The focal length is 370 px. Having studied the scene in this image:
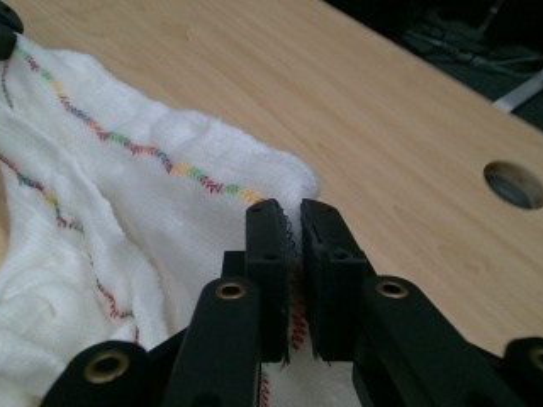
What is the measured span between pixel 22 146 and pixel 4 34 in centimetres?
6.0

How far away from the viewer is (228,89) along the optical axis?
0.31 meters

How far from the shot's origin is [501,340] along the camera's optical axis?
0.21 metres

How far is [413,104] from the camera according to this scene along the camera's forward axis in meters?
0.34

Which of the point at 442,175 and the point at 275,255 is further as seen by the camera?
the point at 442,175

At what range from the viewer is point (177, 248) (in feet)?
0.48

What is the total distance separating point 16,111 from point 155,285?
0.400 ft

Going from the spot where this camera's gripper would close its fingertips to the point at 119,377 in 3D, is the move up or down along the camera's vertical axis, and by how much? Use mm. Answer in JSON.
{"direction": "down", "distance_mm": 17}

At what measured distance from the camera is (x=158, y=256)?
15.7cm

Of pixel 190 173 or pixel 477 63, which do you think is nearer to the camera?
pixel 190 173

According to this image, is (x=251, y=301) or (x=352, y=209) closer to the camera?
(x=251, y=301)

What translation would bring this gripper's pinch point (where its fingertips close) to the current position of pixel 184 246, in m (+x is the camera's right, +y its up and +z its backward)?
(-0.039, -0.008, -0.030)

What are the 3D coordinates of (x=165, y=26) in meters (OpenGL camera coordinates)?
(-0.104, 0.174, -0.357)

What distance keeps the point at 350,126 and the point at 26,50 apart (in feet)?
0.75

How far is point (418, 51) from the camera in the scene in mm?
1630

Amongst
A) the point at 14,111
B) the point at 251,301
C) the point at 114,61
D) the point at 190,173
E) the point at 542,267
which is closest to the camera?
the point at 251,301

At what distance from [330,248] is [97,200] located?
0.13 m

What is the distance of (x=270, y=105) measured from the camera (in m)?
0.31

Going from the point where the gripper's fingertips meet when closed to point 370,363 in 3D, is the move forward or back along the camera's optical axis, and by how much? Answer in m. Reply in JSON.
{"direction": "back", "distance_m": 0.041}

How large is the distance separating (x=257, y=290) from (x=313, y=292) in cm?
2.0

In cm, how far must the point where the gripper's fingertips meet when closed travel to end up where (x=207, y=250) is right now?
3.6

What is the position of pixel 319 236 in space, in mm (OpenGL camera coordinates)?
(11, -8, -86)

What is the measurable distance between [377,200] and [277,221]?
0.18 m

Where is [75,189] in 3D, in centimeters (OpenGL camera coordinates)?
(-9.5, 0.7, -17.5)

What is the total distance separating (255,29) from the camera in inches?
14.76

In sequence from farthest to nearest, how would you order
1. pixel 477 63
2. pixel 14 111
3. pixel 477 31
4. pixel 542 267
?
pixel 477 31, pixel 477 63, pixel 542 267, pixel 14 111

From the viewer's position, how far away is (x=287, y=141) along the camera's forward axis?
285 mm
